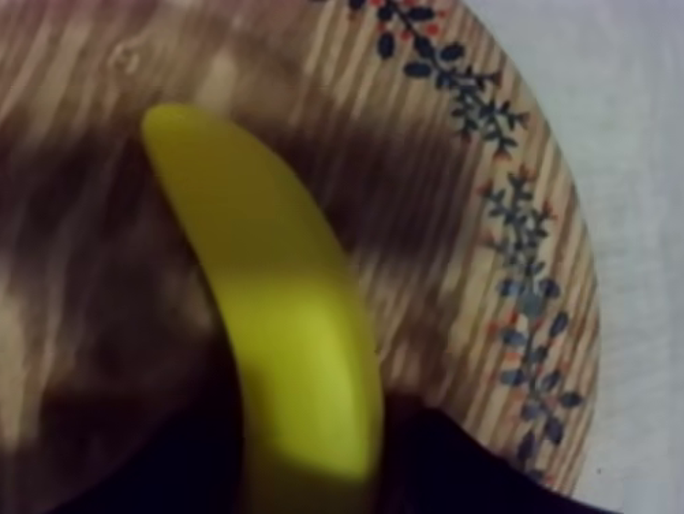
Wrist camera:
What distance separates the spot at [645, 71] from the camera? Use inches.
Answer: approximately 7.1 in
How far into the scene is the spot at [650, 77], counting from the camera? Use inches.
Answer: approximately 7.1 in
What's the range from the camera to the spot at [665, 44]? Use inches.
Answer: approximately 7.2 in
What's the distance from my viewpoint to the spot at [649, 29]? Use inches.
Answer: approximately 7.1 in
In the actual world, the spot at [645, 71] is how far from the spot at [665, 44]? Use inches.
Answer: approximately 0.9 in
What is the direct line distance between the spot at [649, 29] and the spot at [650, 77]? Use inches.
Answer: approximately 0.9 in
